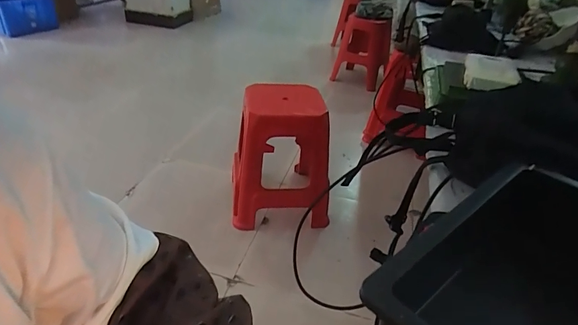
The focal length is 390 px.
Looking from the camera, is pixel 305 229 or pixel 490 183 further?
pixel 305 229

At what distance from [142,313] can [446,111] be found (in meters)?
0.677

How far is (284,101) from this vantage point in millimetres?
1392

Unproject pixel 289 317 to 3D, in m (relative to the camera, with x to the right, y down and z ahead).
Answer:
(0.002, 0.521, 1.299)

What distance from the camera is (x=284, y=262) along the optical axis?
1.354m

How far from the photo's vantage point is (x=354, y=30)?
8.606 ft

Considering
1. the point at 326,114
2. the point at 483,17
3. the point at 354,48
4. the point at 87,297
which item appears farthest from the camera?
the point at 354,48

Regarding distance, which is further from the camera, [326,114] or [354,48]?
[354,48]

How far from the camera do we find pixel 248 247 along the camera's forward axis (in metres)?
1.472

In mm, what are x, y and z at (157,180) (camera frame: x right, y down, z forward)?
(-667, 90, 1942)

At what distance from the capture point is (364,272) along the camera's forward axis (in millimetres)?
1356

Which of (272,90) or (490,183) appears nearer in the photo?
(490,183)

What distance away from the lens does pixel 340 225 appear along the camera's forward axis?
59.32 inches

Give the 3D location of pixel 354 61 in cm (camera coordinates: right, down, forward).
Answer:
(47.6, -73.9, 282.5)

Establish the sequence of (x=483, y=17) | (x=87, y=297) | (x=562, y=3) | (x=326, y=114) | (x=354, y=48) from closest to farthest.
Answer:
(x=87, y=297) < (x=562, y=3) < (x=326, y=114) < (x=483, y=17) < (x=354, y=48)

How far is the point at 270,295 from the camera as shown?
1334 mm

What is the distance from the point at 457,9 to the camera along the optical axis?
159.5 centimetres

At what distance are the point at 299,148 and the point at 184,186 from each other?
61.1 cm

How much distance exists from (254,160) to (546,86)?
1.042m

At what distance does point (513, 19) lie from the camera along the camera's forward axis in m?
0.850

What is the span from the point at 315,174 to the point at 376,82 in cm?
124.1

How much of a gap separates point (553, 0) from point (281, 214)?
103.4cm

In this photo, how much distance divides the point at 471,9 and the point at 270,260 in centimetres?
130.3
